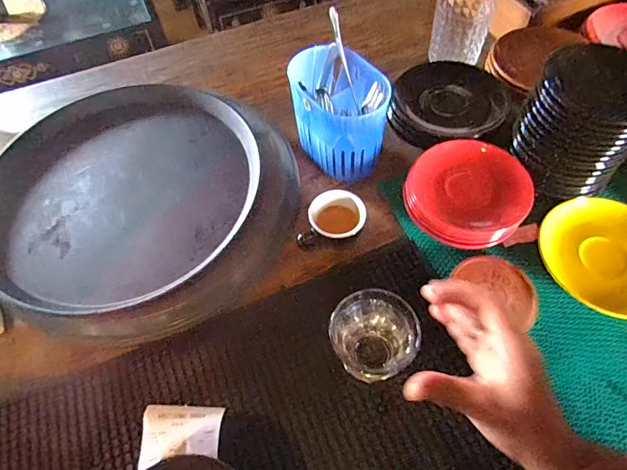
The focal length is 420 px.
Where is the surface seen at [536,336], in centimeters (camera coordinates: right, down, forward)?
(23.8, 10.8, 44.8)

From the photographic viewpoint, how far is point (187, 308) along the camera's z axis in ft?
1.593

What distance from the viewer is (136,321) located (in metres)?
0.476

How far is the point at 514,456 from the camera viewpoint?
0.320 m

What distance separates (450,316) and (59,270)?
425 millimetres

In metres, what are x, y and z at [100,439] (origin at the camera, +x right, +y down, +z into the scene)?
(-0.246, 0.236, 0.491)

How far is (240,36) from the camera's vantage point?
0.774 meters

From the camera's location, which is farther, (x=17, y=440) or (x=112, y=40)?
(x=112, y=40)

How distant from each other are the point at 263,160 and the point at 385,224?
174mm

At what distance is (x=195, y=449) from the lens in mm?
389

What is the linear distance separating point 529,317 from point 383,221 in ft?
0.644

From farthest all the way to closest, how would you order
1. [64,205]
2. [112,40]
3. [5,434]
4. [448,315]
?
1. [112,40]
2. [64,205]
3. [5,434]
4. [448,315]

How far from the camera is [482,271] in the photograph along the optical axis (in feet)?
1.586

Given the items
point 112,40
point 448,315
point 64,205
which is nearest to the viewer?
point 448,315

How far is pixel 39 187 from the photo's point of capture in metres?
0.551

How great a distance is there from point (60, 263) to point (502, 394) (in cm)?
46.8

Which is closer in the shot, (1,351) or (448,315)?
(448,315)

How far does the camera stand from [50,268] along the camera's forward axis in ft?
1.569

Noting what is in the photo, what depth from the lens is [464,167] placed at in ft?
1.616

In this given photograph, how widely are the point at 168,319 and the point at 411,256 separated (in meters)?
0.290

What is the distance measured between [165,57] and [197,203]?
0.392 m

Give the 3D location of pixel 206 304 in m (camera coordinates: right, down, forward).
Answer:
(-0.124, 0.080, 0.490)
